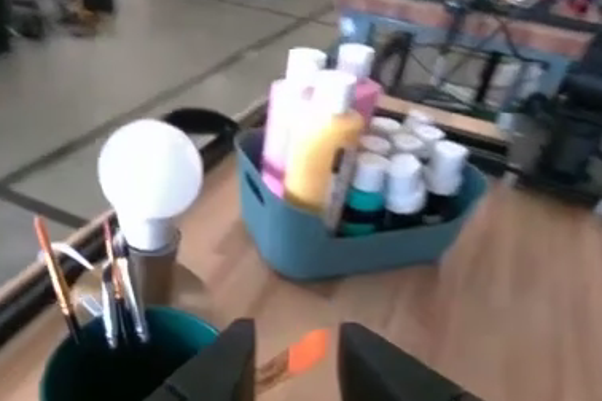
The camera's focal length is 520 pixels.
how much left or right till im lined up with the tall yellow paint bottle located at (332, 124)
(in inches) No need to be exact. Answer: 2 right
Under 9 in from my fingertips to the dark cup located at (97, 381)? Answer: Yes.
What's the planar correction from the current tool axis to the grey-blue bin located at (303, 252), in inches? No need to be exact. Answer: 1 right and 3 down
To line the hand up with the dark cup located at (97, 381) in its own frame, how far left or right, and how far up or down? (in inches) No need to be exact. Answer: 3 left and 3 down
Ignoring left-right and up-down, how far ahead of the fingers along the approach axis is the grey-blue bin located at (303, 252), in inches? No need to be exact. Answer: 11
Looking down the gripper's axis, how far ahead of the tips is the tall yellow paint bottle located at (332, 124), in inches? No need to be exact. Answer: 11
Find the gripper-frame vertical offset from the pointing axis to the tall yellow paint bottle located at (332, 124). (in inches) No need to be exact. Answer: 1 up
